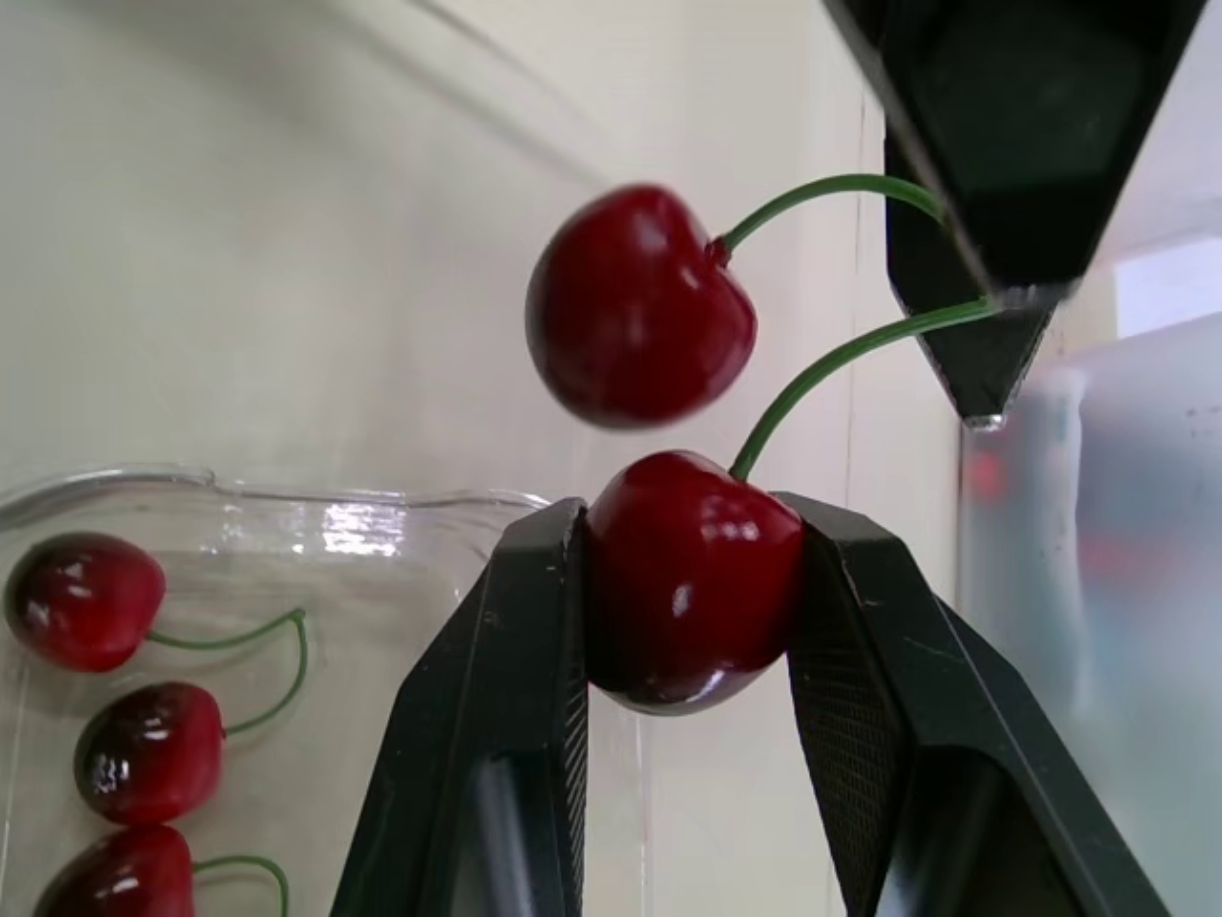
### the red cherry @ (638, 314) how wide
2.9 cm

### Could you estimate how far the red cherry @ (638, 314) is from the camera?
9.2 cm

### Could you work out the distance between the thin green stem @ (222, 860) and the red cherry @ (638, 314)?
18.8 cm

